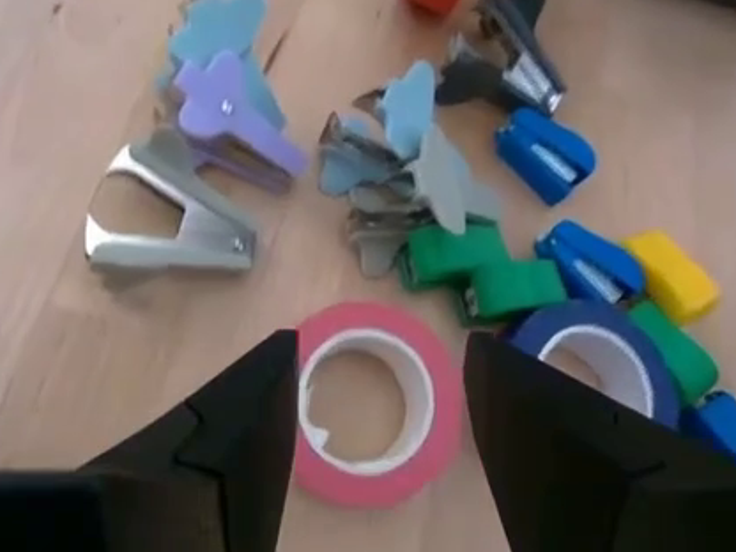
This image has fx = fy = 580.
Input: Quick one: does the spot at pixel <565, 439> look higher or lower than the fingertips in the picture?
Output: Lower.
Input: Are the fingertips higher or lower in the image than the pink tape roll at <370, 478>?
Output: Higher.
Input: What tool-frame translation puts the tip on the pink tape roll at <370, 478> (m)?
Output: Left 0.001 meters; down 0.061 meters; forward 0.037 meters.
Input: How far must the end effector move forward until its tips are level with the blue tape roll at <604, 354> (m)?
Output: 0.081 meters.
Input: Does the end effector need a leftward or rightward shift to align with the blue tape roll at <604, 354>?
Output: Right.
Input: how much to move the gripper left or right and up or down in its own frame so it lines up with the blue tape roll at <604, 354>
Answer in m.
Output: Right 0.083 meters; down 0.045 meters.
